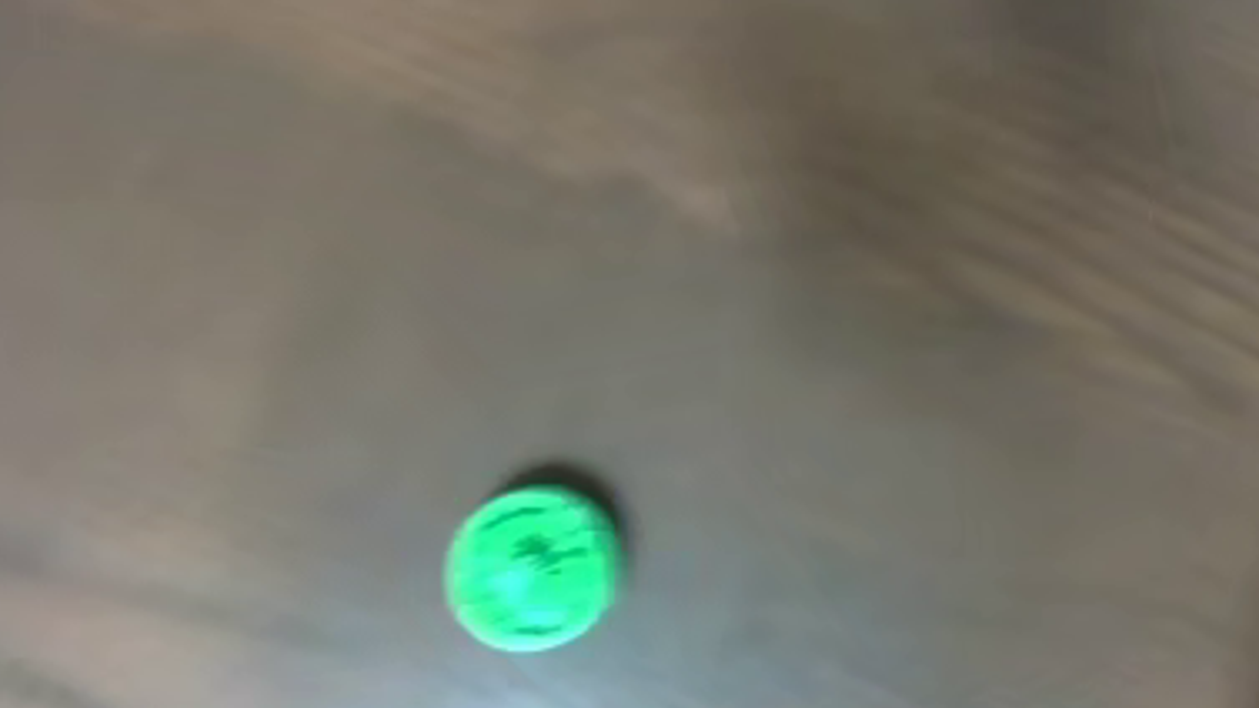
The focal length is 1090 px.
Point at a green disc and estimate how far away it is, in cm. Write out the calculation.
Pixel: (532, 556)
Opposite edges: (445, 569), (619, 569)
Size in pixels = 619 - 445 = 174 px
True size ~ 5.6 cm
Depth = focal length * true size / size in pixels = 1090 * 5.6 / 174 = 35.1 cm
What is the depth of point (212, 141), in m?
0.390
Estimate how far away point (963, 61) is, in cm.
39.2
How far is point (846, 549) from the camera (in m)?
0.375
